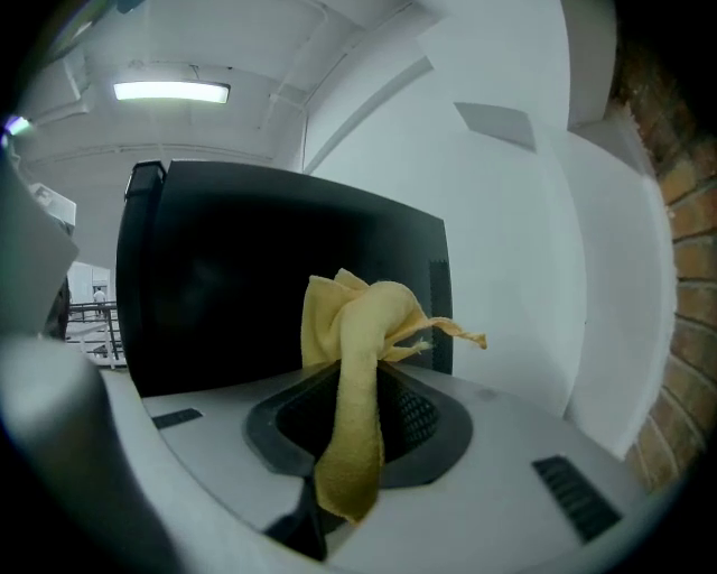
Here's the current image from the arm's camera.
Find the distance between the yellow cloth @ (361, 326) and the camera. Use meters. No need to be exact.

0.11 m

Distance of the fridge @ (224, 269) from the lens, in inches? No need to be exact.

4 in

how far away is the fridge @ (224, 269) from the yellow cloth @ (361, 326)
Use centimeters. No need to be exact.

10 cm

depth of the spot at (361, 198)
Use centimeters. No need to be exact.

16 cm

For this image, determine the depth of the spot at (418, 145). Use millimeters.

561 mm

